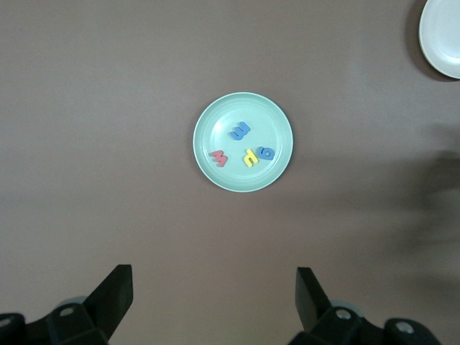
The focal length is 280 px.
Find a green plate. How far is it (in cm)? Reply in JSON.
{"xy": [215, 118], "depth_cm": 56.7}
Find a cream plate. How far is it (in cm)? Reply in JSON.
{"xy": [441, 35], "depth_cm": 53.0}
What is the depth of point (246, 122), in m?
0.570
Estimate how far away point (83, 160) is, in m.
0.594
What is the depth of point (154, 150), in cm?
58.9
